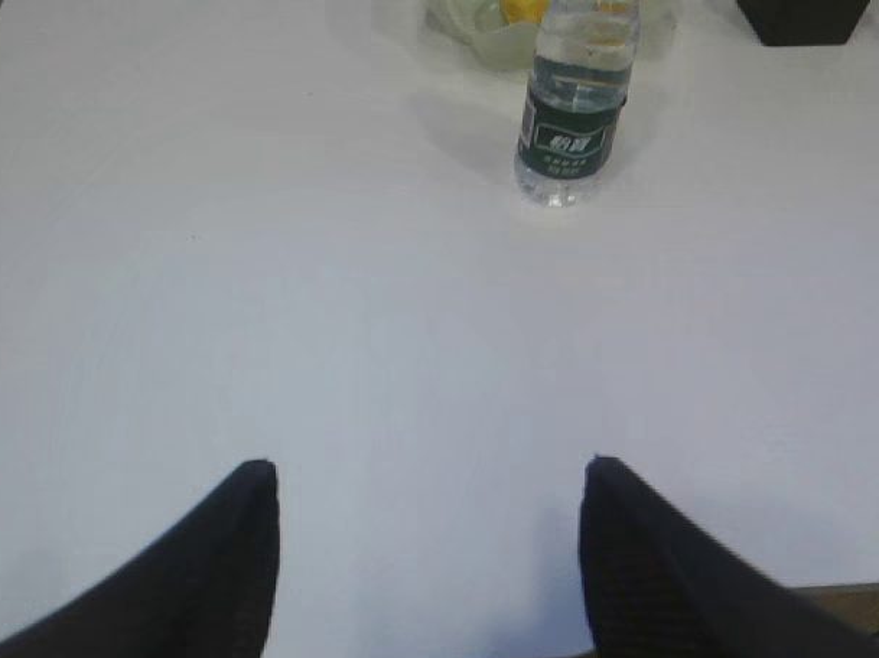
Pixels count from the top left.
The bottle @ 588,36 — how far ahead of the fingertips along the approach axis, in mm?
Around 303 millimetres to go.
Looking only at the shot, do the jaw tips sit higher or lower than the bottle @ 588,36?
The jaw tips are lower in the shot.
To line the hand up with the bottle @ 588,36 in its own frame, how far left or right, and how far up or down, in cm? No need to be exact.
It's 9 centimetres to the right and 8 centimetres up in the gripper's frame.
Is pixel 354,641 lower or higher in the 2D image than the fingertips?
In the 2D image, pixel 354,641 appears lower than the fingertips.
